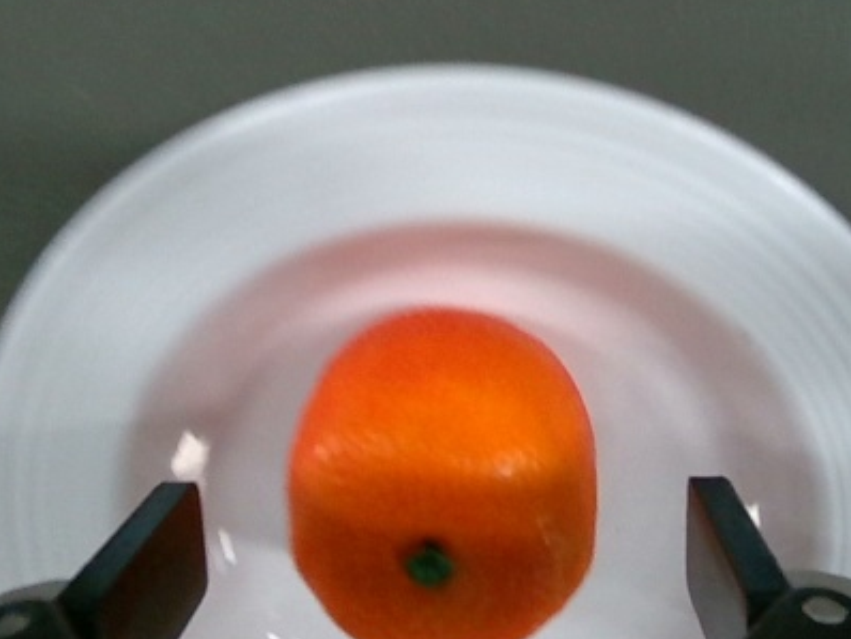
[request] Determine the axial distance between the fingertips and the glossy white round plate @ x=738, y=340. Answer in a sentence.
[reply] It's 0.6 inches.
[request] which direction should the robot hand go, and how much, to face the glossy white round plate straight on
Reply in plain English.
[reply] 2.4 inches to the right and 1.4 inches up, then it's aligned.
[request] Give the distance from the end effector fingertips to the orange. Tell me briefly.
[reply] 1.2 inches away.
